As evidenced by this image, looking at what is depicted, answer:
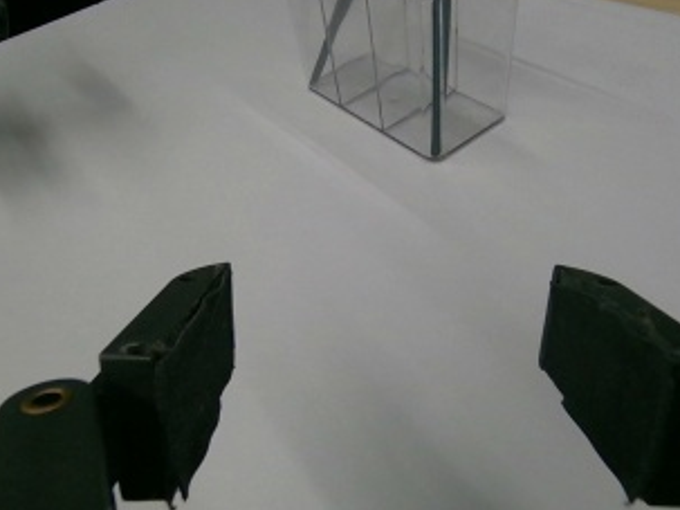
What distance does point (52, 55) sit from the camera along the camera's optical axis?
17.99 inches

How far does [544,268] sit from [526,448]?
78 millimetres

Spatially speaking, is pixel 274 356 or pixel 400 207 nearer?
pixel 274 356

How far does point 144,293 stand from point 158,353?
187 millimetres

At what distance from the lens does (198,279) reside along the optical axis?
3.47 inches

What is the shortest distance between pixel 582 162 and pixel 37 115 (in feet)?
1.29

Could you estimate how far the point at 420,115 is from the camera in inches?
9.74

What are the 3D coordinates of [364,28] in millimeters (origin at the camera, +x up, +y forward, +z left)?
(112, 241, -12)

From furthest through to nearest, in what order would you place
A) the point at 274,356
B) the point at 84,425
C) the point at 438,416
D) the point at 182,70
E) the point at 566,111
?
the point at 182,70, the point at 566,111, the point at 274,356, the point at 438,416, the point at 84,425

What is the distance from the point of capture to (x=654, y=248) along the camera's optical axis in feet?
0.67

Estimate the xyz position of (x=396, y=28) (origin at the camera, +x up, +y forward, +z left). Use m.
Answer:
(0.103, 0.222, -0.026)

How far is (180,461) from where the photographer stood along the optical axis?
0.234ft

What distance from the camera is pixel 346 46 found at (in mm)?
264

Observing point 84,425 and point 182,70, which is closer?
point 84,425

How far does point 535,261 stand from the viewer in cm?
20.9

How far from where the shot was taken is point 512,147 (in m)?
0.26

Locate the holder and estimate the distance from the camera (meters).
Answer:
(416, 66), 0.227 meters

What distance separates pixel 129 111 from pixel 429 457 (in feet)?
1.06
